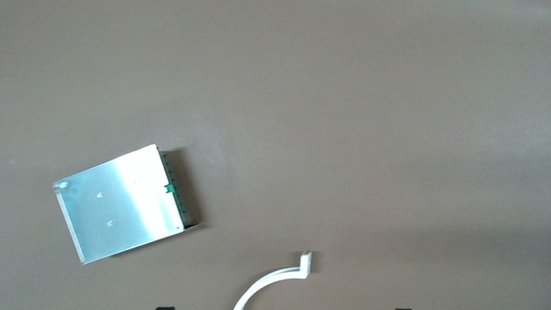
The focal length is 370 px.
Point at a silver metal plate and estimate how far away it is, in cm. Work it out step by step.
Position in the image: (119, 204)
Edges: (104, 163), (135, 246)
Apparent size = √((135 - 104)² + (246 - 163)²) = 89 px
Actual size ≈ 9.7 cm
Depth = focal length × actual size / apparent size = 370 × 9.7 / 89 = 40.3 cm
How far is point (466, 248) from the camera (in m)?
0.40
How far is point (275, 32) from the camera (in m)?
0.41
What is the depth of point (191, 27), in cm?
41.7
